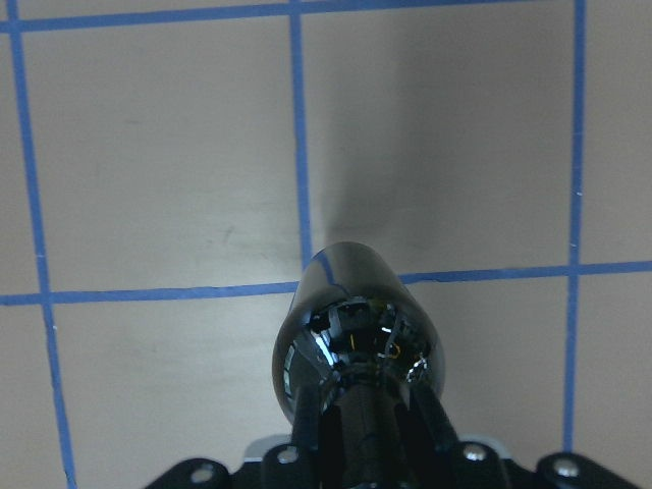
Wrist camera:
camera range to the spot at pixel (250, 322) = 17 inches
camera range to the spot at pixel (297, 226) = 17 inches
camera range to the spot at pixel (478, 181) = 16 inches
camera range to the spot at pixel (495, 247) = 17 inches
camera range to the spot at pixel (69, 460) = 18 inches
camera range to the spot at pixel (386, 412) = 5 inches
